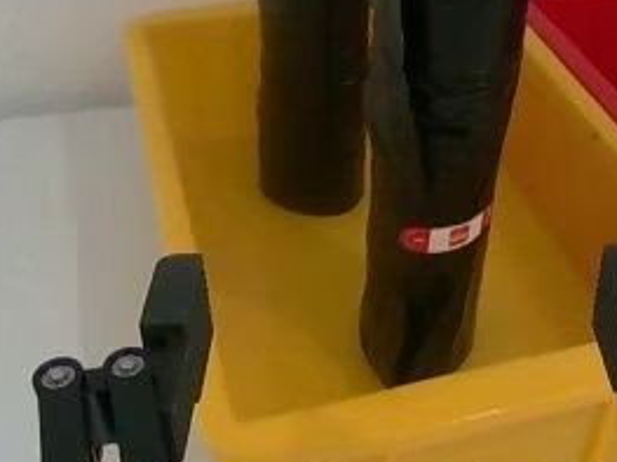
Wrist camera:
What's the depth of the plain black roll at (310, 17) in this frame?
13.9 inches
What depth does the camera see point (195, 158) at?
17.9 inches
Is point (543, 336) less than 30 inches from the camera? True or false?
true
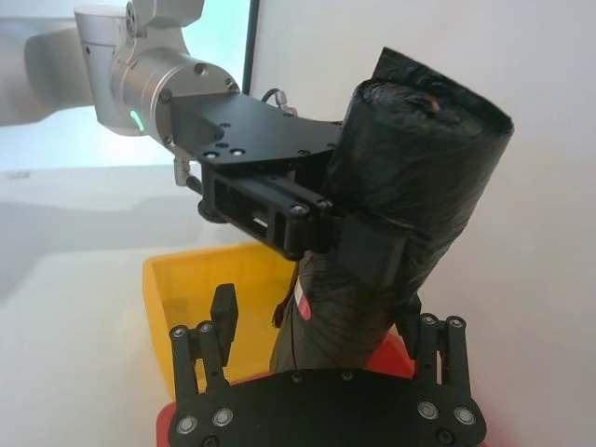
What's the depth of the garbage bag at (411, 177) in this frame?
3.9 inches
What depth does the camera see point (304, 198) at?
4.8 inches
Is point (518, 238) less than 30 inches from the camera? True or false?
true
